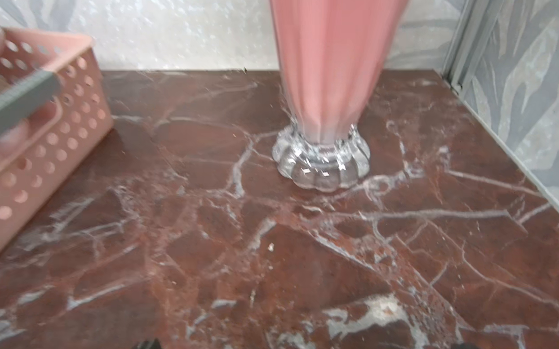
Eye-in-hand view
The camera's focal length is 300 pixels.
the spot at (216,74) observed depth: 417 millimeters
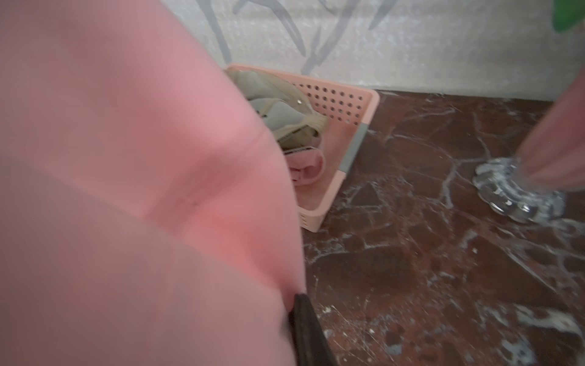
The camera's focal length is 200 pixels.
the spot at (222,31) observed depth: 472 millimeters
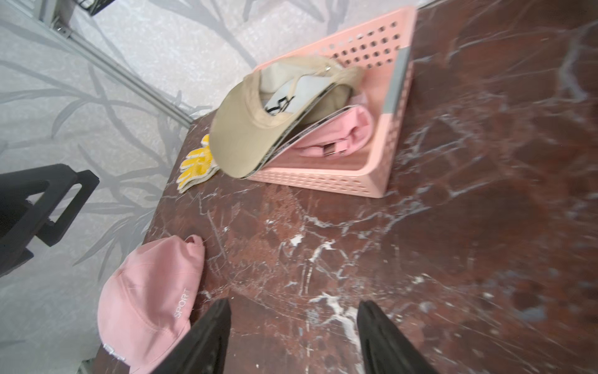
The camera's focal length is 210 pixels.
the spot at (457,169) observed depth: 228 millimeters
